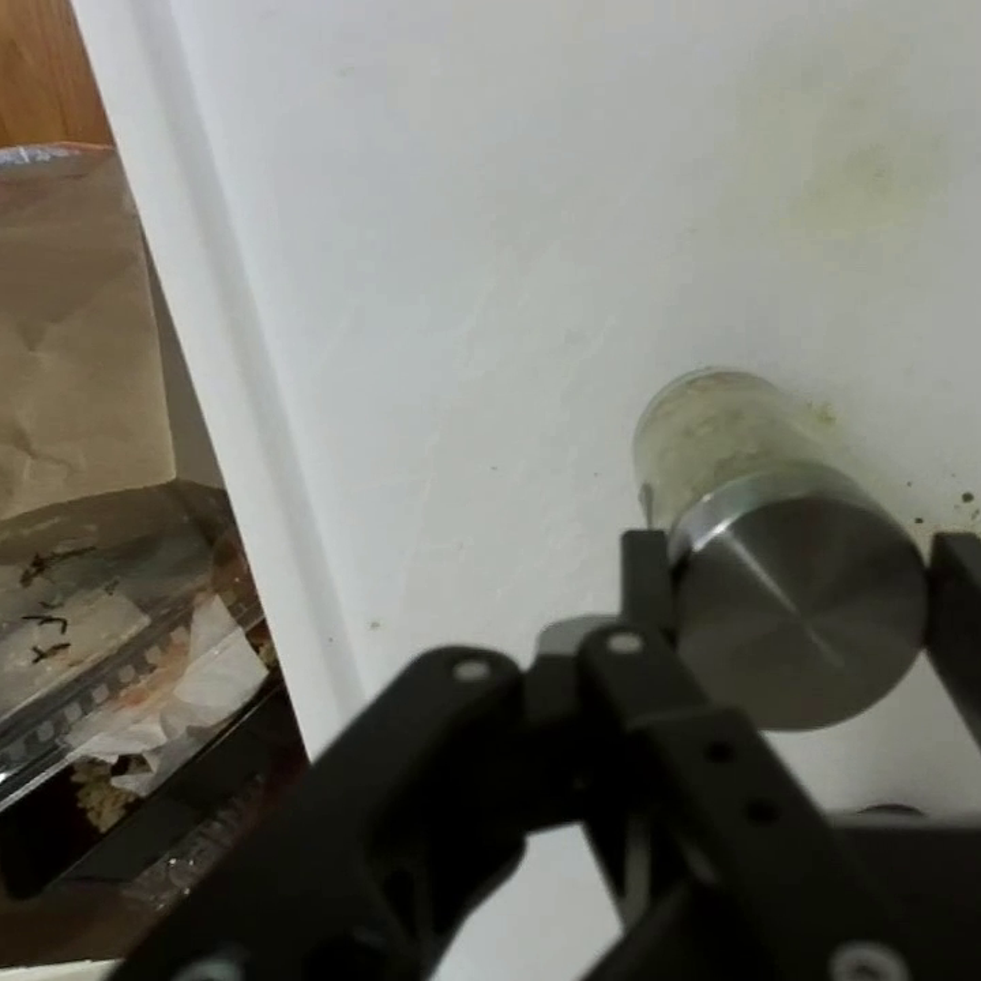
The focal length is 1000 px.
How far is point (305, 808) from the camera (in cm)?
9.5
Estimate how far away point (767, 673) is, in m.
0.163
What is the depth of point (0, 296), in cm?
46.6
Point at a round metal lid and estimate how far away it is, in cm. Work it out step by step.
Pixel: (801, 581)
Opposite edges: (801, 497), (801, 729)
Size in pixels = 729 - 497 = 232 px
Physical size ≈ 3.9 cm
Distance from the camera = focal length · physical size / size in pixels = 1000 · 3.9 / 232 = 16.8 cm
